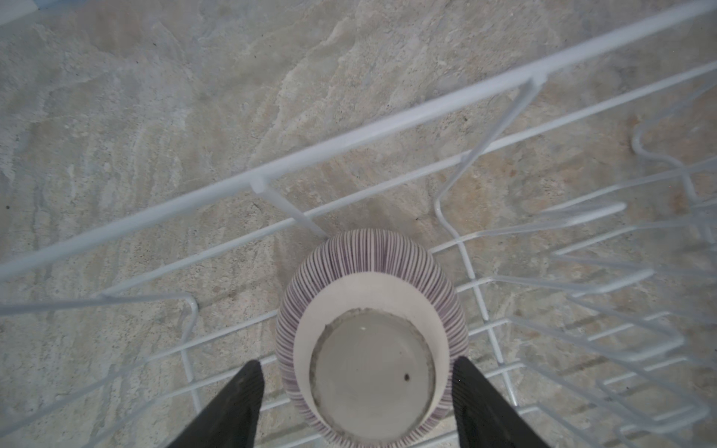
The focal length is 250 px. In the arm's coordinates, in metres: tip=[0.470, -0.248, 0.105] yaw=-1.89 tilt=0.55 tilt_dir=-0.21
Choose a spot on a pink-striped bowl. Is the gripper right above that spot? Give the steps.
Pink-striped bowl: at (368, 264)
Going straight down, the gripper lands at: (351, 369)
Error right in the picture ≈ 0.008 m
Error up in the picture ≈ 0.037 m
Picture right, in the arm's axes = (cos(yaw), sin(yaw)) = (cos(-1.89), sin(-1.89)) = (-0.314, -0.949)
Picture up, in the arm's axes = (-sin(yaw), cos(yaw)) = (0.949, -0.314)
Move = error right × picture right + error up × picture up = 0.008 × (-0.314, -0.949) + 0.037 × (0.949, -0.314) = (0.033, -0.019) m
Goal = tip + move = (0.470, -0.248) + (0.033, -0.019) = (0.503, -0.267) m
Length of the move = √(0.033² + (-0.019)²) = 0.038 m
Lined up (within 0.02 m)? 0.038 ≥ 0.02, so no
